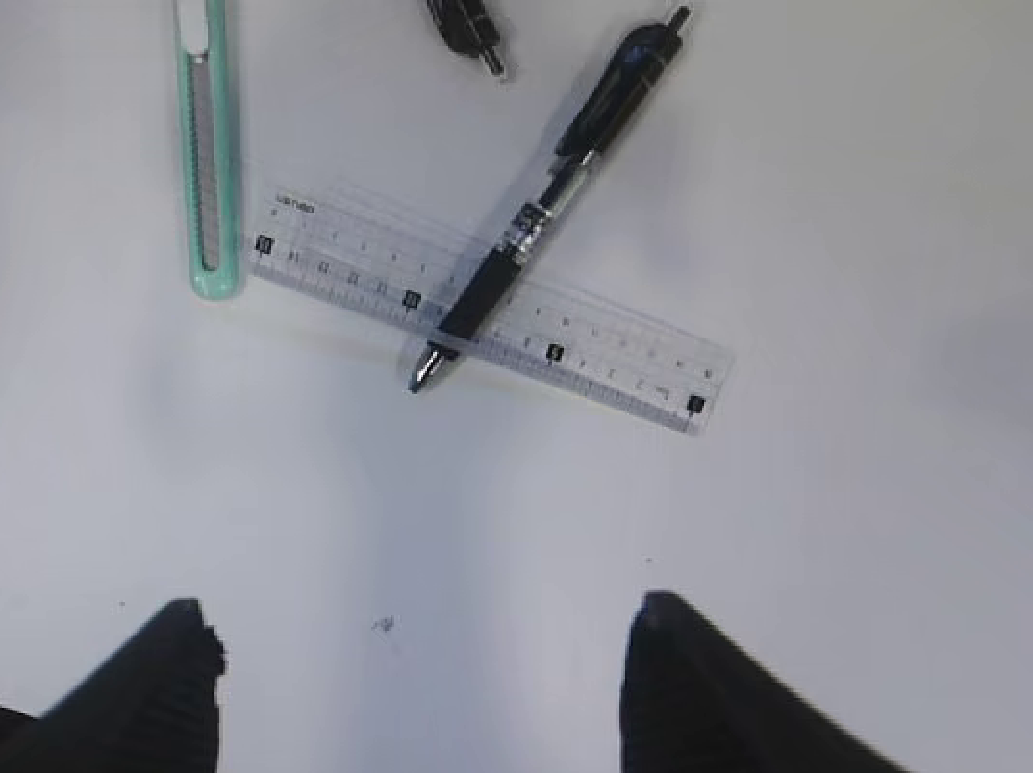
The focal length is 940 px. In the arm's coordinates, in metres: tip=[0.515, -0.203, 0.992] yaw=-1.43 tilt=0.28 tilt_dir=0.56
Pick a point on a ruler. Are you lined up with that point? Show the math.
Ruler: pixel (347, 250)
Going straight down, the gripper lands at: (468, 399)
Offset right in the picture: about -0.039 m
Offset up in the picture: about 0.049 m
Picture right, in the arm's axes = (cos(yaw), sin(yaw)) = (cos(-1.43), sin(-1.43)) = (0.140, -0.990)
Picture up, in the arm's axes = (-sin(yaw), cos(yaw)) = (0.990, 0.140)
Move = offset right * picture right + offset up * picture up = -0.039 * (0.140, -0.990) + 0.049 * (0.990, 0.140) = (0.043, 0.045) m
Goal = tip + move = (0.515, -0.203) + (0.043, 0.045) = (0.558, -0.158) m
Length of the move = sqrt(0.043^2 + 0.045^2) = 0.062 m
Lined up (within 0.02 m)? 0.062 >= 0.02, so no
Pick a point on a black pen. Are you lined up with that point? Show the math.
Black pen: pixel (651, 47)
Going straight down, the gripper lands at: (468, 399)
Offset right in the picture: about 0.055 m
Offset up in the picture: about 0.110 m
Picture right, in the arm's axes = (cos(yaw), sin(yaw)) = (cos(-1.43), sin(-1.43)) = (0.140, -0.990)
Picture up, in the arm's axes = (-sin(yaw), cos(yaw)) = (0.990, 0.140)
Move = offset right * picture right + offset up * picture up = 0.055 * (0.140, -0.990) + 0.110 * (0.990, 0.140) = (0.117, -0.039) m
Goal = tip + move = (0.515, -0.203) + (0.117, -0.039) = (0.632, -0.242) m
Length of the move = sqrt(0.117^2 + (-0.039)^2) = 0.123 m
Lined up (within 0.02 m)? 0.123 >= 0.02, so no
